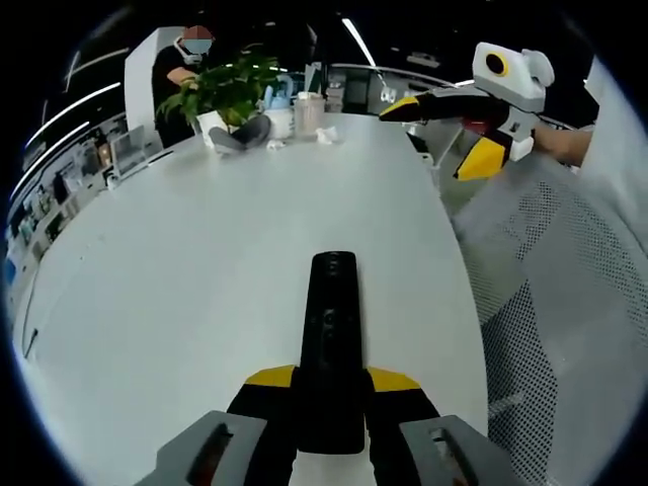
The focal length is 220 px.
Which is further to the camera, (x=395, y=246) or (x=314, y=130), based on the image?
(x=314, y=130)

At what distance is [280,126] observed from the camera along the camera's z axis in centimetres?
49.7

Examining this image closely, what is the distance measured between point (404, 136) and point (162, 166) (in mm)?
876

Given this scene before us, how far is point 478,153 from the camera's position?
115 millimetres

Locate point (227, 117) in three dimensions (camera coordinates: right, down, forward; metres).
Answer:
(-0.295, -0.391, 0.429)

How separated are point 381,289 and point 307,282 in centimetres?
6.2

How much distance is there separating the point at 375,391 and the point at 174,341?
15.3 cm

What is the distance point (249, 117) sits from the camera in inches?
18.02

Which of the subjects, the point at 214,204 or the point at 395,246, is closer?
the point at 395,246

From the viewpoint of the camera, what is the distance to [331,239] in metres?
0.221

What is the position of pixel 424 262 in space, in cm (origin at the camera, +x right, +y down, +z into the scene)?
(8.9, 0.1, 20.4)

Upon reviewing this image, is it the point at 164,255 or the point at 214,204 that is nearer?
the point at 164,255

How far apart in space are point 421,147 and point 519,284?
1.230m

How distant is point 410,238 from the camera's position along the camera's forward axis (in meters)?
0.230

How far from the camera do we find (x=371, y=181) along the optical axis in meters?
0.336

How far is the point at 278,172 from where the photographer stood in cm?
35.0

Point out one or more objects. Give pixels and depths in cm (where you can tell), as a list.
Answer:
- long black remote control (331,334): 12.0 cm
- white pot (211,125)
- big white table (203,263): 18.7 cm
- clear plastic cup (309,109)
- grey mesh chair (552,304)

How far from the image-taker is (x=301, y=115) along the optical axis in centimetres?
46.5
